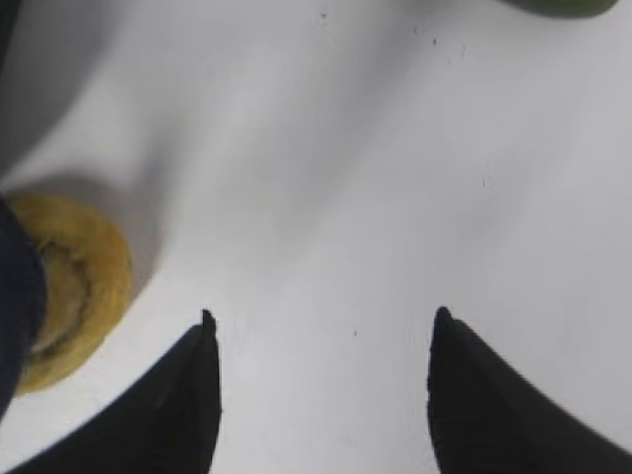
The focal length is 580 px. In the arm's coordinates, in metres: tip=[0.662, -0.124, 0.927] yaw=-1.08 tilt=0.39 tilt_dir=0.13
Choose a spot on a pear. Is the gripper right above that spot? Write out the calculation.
Pear: at (68, 290)
Going straight down, the gripper lands at: (274, 277)
Offset right in the picture ~ -0.075 m
Offset up in the picture ~ 0.002 m
Picture right, in the arm's axes = (cos(yaw), sin(yaw)) = (cos(-1.08), sin(-1.08)) = (0.471, -0.882)
Picture up, in the arm's axes = (-sin(yaw), cos(yaw)) = (0.882, 0.471)
Move = offset right * picture right + offset up * picture up = -0.075 * (0.471, -0.882) + 0.002 * (0.882, 0.471) = (-0.034, 0.067) m
Goal = tip + move = (0.662, -0.124) + (-0.034, 0.067) = (0.628, -0.057) m
Distance to move = sqrt((-0.034)**2 + 0.067**2) = 0.075 m
Lined up (within 0.02 m)? 0.075 >= 0.02, so no
